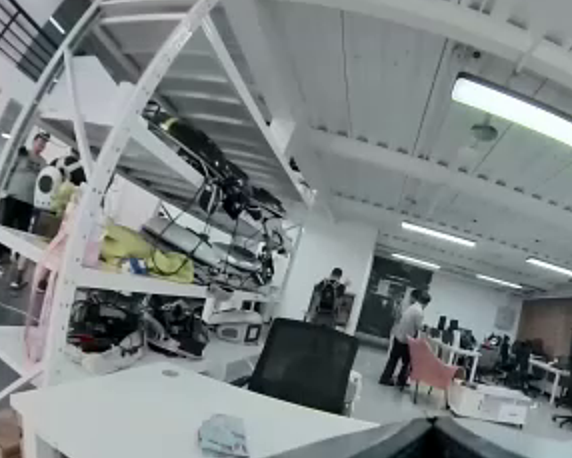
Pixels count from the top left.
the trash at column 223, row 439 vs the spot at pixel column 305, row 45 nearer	the trash at column 223, row 439
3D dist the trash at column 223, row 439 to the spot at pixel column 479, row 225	15.2 feet
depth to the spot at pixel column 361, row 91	8.6 feet
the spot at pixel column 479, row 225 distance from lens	13.2 feet
